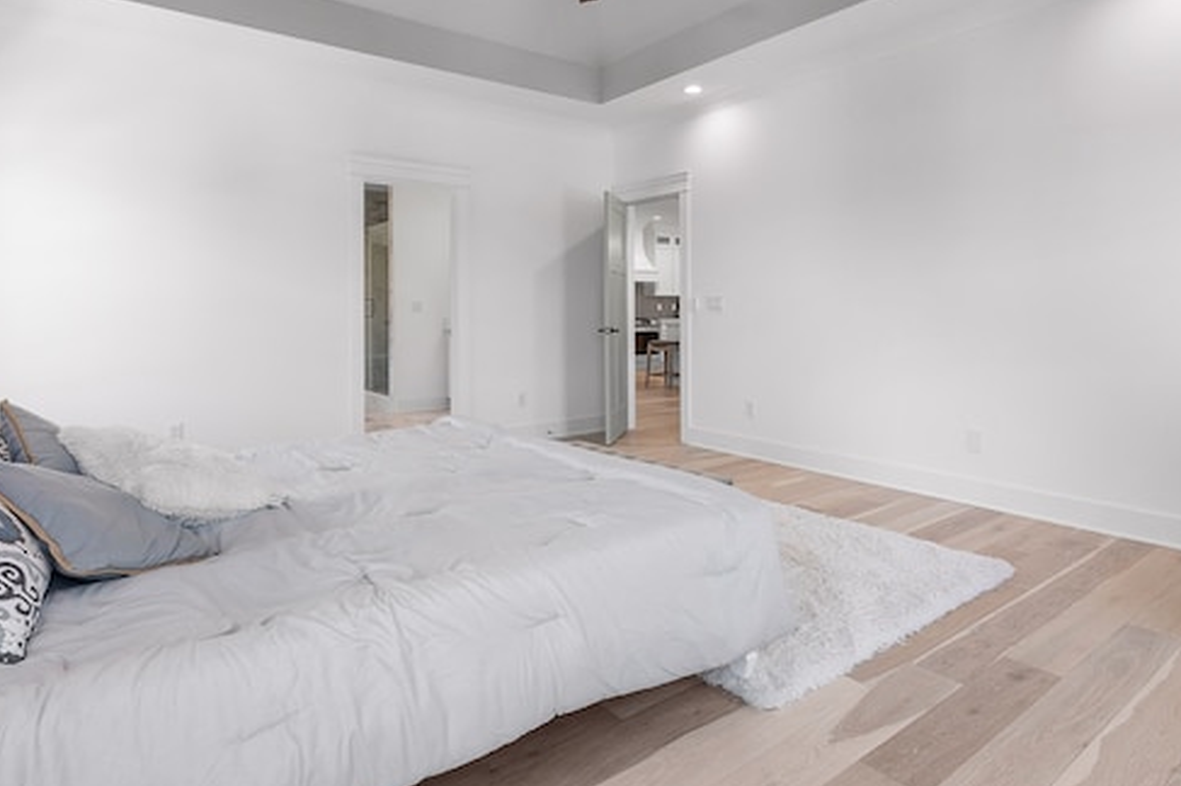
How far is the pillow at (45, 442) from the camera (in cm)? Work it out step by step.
Edges: (0, 432), (81, 471)
Real span ≈ 23.9 cm
Apparent span = √((81 - 0)² + (471 - 432)²) = 90 px
Focal length ≈ 710 px
Distance from the camera = focal length × real span / apparent span = 710 × 23.9 / 90 = 188.5 cm
